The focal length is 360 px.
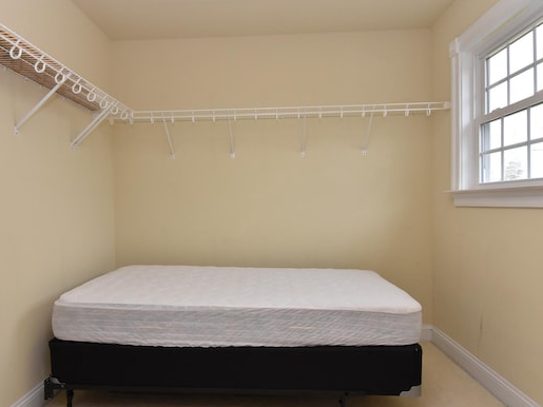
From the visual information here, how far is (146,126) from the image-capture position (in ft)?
9.54

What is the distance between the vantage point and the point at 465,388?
217 cm

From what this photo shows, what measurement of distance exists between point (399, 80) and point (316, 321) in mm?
2059

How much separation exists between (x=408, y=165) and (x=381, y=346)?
1.60 m

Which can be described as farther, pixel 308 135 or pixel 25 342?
pixel 308 135

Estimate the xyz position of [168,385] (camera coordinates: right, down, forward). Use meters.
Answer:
(-0.52, 0.92, 1.76)

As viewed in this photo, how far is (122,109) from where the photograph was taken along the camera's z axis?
8.05 ft

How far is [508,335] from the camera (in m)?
2.03

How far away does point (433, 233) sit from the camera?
288 centimetres

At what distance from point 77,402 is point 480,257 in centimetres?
254

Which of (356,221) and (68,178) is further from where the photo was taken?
(356,221)

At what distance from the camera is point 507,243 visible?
204cm

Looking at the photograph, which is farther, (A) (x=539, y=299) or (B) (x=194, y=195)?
(B) (x=194, y=195)

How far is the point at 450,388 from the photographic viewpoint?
2173mm

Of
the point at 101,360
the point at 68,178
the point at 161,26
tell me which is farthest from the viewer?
the point at 161,26

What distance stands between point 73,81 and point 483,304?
2718 mm

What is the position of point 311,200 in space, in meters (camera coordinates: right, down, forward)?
(0.32, -0.02, 2.88)

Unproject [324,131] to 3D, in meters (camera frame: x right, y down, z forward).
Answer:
(0.42, -0.57, 2.88)

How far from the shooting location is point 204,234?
2893mm

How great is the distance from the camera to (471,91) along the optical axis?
250 centimetres

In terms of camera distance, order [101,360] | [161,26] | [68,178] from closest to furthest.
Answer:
[101,360] < [68,178] < [161,26]

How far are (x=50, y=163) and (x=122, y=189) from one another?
89cm

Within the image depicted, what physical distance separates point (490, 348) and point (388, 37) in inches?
90.6
